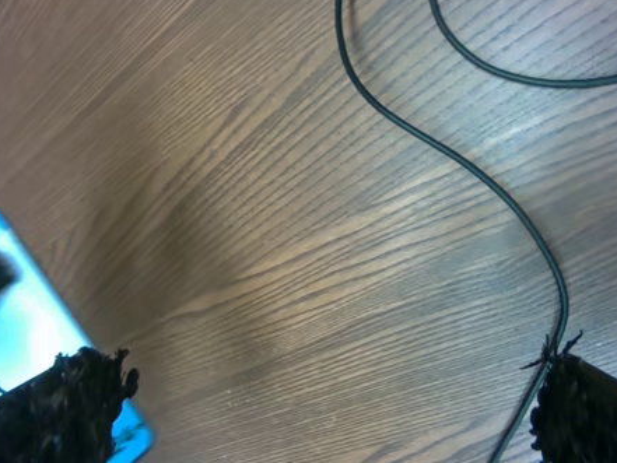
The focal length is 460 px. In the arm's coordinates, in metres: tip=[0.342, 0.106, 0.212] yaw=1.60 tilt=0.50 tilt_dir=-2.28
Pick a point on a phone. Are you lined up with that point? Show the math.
Phone: pixel (21, 329)
Going straight down, the gripper lands at: (464, 230)
Gap right in the image ~ -0.192 m
Gap up in the image ~ -0.039 m
Image right, in the arm's axes = (cos(yaw), sin(yaw)) = (cos(1.60), sin(1.60)) = (-0.029, 1.000)
Image up, in the arm's axes = (-sin(yaw), cos(yaw)) = (-1.000, -0.029)
Move = gap right * image right + gap up * image up = -0.192 * (-0.029, 1.000) + (-0.039) * (-1.000, -0.029) = (0.045, -0.191) m
New position = tip + move = (0.342, 0.106) + (0.045, -0.191) = (0.387, -0.085) m
Length of the move = sqrt(0.045**2 + (-0.191)**2) = 0.196 m
Lined up (within 0.02 m)? 0.196 >= 0.02, so no
